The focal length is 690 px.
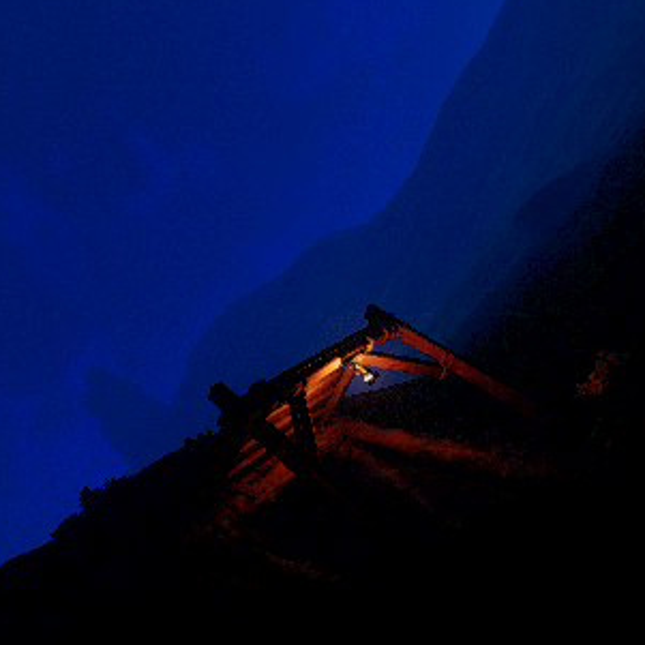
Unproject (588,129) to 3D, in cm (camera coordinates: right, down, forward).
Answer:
(2283, -1613, 6887)

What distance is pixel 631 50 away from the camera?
67526 mm

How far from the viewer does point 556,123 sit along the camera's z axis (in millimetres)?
82512

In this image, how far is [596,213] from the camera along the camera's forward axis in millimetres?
31161

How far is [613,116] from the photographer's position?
65.5 meters

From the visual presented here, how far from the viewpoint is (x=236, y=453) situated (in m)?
9.46

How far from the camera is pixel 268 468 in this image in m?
11.4

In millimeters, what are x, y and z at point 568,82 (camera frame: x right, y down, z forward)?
(26153, -25196, 85845)

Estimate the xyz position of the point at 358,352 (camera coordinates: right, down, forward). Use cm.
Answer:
(51, 59, 1120)

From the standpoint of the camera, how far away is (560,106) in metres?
85.4

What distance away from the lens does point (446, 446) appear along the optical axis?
12.5m

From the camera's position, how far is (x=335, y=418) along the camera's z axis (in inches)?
527
